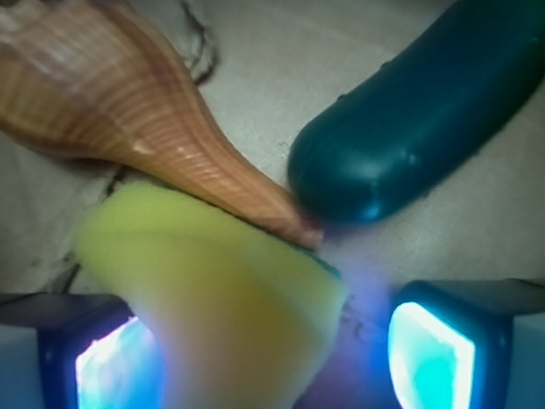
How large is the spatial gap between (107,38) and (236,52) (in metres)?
0.031

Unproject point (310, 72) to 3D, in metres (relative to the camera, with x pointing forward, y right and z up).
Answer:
(0.069, 0.009, 0.031)

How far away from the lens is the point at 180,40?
0.215 feet

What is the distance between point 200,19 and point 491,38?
6.3 centimetres

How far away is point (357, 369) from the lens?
0.218ft

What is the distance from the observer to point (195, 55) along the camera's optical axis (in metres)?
0.066

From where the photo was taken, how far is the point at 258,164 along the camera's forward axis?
0.066 m

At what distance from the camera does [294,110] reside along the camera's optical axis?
6.8 cm

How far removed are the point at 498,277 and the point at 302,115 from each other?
0.197 feet

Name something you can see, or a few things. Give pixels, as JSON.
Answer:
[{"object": "green sponge", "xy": [229, 302]}]

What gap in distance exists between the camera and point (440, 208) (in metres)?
0.068

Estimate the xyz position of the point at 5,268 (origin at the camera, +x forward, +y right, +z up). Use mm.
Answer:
(62, -63, -15)

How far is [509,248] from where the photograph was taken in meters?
0.067

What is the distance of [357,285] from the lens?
0.221ft

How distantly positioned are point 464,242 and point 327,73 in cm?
5.1
